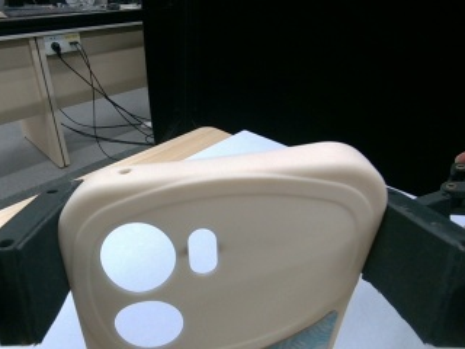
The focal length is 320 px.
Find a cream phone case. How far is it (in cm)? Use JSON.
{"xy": [250, 240], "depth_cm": 7.9}
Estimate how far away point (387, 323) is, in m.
0.276
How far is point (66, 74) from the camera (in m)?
1.547
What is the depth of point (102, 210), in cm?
7.3
